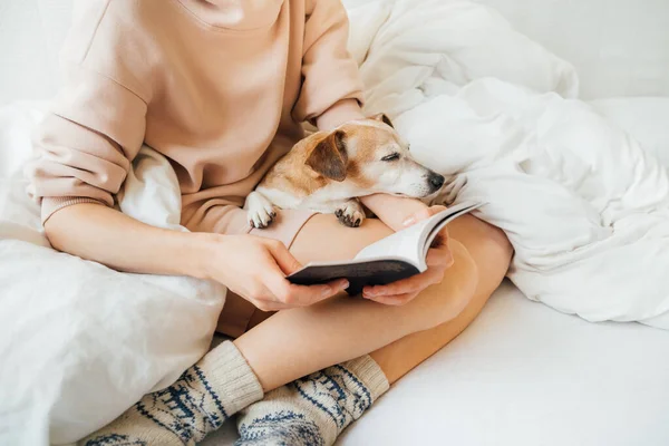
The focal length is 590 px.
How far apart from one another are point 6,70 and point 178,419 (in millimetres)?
1105

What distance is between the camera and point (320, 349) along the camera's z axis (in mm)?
963

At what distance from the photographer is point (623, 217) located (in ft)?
4.18

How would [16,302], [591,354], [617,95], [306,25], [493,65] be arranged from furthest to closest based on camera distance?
[617,95], [493,65], [306,25], [591,354], [16,302]

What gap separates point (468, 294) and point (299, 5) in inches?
27.3

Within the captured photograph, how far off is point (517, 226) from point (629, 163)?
0.35m

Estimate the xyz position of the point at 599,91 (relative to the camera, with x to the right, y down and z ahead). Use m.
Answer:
(0.86, -0.43, 1.92)

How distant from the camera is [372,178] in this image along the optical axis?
52.6 inches

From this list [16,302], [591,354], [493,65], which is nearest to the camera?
[16,302]

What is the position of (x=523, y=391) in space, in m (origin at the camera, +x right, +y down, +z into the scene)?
(0.32, 0.29, 1.01)

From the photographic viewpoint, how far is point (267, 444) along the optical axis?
0.83m

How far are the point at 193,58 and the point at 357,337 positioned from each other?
582 millimetres

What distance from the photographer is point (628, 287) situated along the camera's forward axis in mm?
1148

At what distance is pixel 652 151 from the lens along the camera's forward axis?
1543 millimetres

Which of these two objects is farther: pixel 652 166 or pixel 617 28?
pixel 617 28

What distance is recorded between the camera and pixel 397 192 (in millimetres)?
1322

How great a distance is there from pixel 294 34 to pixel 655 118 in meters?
1.04

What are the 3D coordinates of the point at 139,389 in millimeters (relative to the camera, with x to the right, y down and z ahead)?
(-285, 244, 864)

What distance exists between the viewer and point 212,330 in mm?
1011

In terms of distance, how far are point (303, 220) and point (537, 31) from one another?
3.96 ft

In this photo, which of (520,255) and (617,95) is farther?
(617,95)

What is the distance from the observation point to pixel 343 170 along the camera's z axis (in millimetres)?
1231

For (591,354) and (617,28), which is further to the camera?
(617,28)
